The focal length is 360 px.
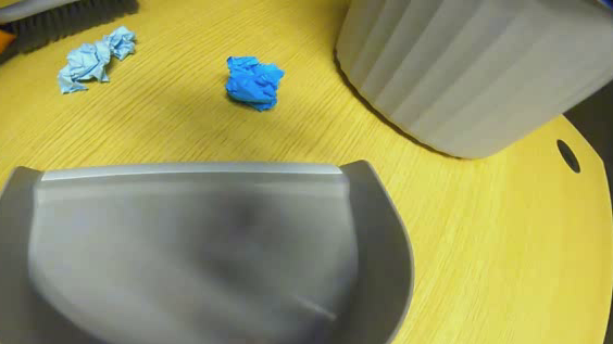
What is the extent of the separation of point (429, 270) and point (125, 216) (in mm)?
198

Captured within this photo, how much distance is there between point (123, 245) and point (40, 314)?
57 millimetres

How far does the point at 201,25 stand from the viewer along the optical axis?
310 millimetres

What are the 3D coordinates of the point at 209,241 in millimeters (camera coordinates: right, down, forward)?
(-48, 39, 164)

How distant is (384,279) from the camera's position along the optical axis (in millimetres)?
157

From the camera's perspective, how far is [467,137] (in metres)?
0.250

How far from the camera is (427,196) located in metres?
0.258

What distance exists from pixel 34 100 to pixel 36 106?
1.1cm

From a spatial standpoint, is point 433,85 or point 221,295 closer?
point 221,295

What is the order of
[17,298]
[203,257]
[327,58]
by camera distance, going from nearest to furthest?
[17,298]
[203,257]
[327,58]

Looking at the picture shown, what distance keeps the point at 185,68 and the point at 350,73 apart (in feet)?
0.443

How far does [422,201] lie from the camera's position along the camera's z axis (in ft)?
0.833

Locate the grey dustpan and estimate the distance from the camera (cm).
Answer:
(194, 274), 15.3 cm

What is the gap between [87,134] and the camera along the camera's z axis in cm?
21.2

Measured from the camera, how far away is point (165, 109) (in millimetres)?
239

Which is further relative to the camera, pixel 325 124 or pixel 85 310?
pixel 325 124

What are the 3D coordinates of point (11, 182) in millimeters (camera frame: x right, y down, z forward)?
(-143, -4, 128)

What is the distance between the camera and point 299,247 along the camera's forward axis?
0.574ft
